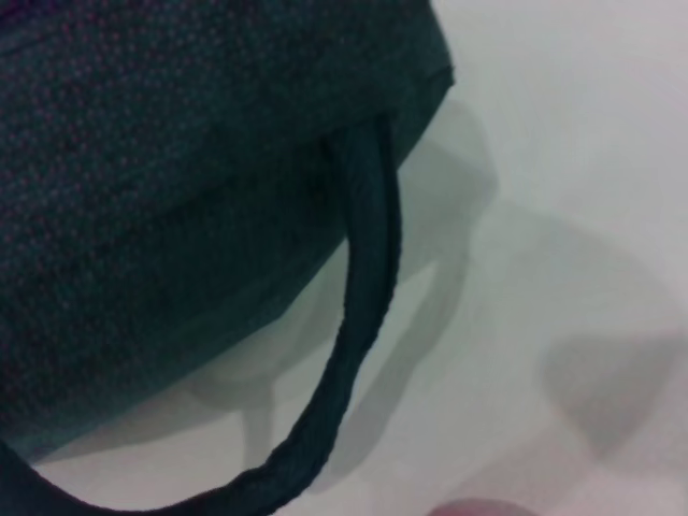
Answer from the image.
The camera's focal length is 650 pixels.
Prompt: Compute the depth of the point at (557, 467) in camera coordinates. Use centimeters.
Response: From where the picture was taken, the point at (557, 467) is about 25.8 centimeters away.

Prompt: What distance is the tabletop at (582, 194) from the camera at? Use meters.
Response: Along the camera's viewing axis, the tabletop at (582, 194) is 0.301 meters out.

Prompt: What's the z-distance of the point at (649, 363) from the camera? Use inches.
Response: From the lens, the point at (649, 363) is about 10.5 inches away.

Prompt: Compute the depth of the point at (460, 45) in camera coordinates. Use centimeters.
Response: Measured from the camera, the point at (460, 45) is 34.3 centimeters away.

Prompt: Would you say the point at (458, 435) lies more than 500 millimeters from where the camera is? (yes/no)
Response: no

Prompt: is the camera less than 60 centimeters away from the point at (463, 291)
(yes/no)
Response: yes

